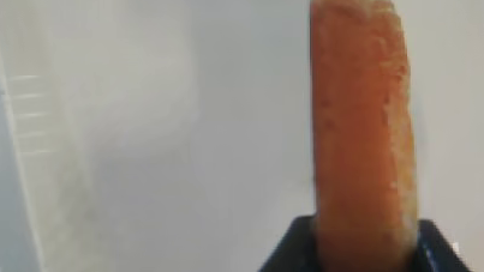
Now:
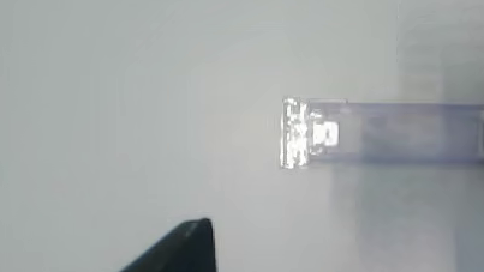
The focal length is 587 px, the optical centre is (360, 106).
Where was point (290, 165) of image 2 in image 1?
out of view
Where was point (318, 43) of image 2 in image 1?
out of view
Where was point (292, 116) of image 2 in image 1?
out of view
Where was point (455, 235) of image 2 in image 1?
out of view
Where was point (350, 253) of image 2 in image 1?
out of view
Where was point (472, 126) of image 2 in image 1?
out of view
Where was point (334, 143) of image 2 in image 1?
out of view
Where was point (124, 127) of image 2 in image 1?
out of view
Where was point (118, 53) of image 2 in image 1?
out of view
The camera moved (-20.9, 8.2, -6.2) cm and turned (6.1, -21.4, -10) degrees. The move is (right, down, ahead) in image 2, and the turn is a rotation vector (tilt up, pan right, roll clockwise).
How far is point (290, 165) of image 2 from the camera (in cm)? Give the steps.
Match in image 1: out of view, so can't triangulate
Estimated depth: about 32.2 cm
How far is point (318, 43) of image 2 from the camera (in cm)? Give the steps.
Match in image 1: out of view, so can't triangulate
Estimated depth: about 32.1 cm
